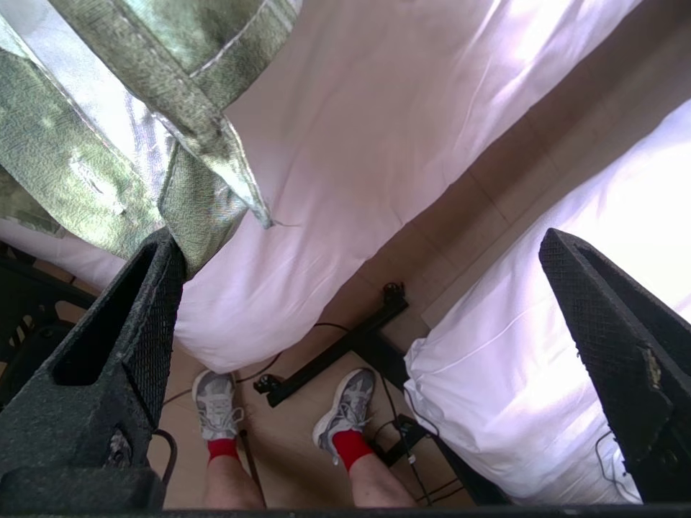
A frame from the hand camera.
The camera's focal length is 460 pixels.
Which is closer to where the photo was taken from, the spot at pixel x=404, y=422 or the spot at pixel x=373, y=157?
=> The spot at pixel x=373, y=157 is nearer.
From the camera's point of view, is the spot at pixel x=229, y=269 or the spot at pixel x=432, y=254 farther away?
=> The spot at pixel x=432, y=254, I'd say.
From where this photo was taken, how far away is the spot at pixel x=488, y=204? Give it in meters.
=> Around 1.36 m.
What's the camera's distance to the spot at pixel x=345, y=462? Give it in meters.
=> Roughly 1.20 m from the viewpoint.
